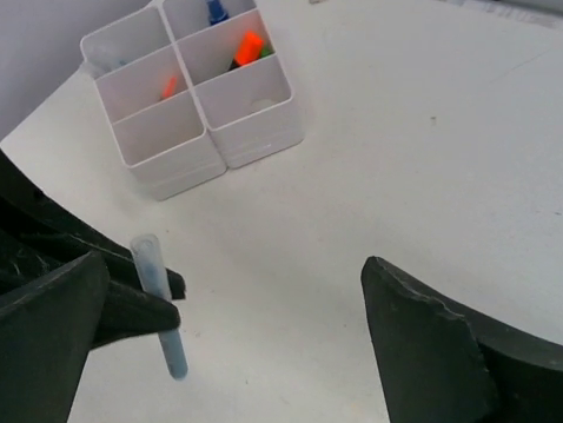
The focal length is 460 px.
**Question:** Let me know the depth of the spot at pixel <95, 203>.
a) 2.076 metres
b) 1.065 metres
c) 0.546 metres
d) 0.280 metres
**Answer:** c)

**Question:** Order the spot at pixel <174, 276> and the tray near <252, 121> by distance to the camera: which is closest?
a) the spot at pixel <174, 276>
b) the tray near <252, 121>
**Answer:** a)

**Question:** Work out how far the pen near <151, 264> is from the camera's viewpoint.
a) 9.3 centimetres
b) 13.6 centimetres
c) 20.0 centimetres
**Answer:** c)

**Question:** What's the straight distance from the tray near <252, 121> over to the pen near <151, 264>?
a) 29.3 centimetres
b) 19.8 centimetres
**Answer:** a)

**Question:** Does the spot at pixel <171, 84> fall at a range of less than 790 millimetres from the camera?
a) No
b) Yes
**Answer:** b)

